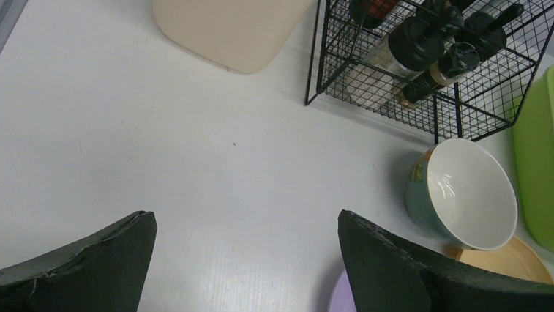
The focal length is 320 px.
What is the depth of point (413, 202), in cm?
43.9
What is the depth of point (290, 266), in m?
0.391
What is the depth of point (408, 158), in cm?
49.8
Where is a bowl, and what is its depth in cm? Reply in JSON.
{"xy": [458, 195], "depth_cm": 48.5}
